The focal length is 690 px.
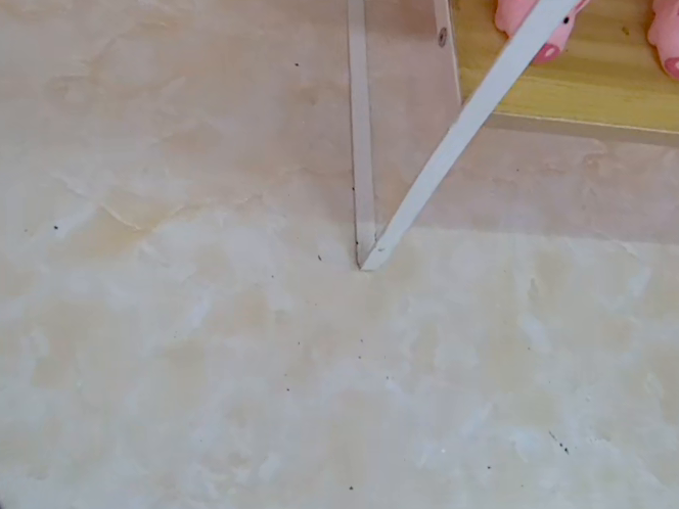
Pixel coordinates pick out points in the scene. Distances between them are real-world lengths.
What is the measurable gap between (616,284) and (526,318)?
7.1 cm

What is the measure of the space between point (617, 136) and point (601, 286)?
0.180m

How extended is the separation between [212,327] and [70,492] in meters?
0.095

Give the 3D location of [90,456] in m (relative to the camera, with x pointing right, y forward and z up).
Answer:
(-0.118, 0.347, -0.086)

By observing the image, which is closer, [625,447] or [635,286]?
[625,447]

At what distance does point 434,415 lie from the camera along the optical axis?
1.288 ft

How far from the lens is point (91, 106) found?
39.8 centimetres

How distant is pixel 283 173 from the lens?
16.33 inches

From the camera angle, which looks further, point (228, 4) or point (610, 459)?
point (228, 4)

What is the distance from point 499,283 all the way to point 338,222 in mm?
105

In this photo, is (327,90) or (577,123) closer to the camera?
(577,123)

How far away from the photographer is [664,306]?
45.0cm

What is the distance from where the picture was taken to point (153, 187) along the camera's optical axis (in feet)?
1.292

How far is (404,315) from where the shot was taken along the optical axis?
0.406 m

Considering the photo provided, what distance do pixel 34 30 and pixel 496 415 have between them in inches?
13.53

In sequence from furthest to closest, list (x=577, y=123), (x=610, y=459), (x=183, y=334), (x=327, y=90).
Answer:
(x=327, y=90) → (x=610, y=459) → (x=183, y=334) → (x=577, y=123)

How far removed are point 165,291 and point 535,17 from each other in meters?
0.247

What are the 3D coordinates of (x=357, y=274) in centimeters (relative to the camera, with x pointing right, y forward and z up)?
(1.1, 40.7, -0.8)

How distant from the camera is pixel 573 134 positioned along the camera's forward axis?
279mm

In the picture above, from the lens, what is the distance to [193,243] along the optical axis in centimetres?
38.9

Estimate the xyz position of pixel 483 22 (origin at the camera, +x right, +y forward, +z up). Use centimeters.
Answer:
(6.0, 27.6, 9.1)

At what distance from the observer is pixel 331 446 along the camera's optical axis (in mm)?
375

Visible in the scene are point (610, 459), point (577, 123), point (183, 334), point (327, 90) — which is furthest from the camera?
point (327, 90)
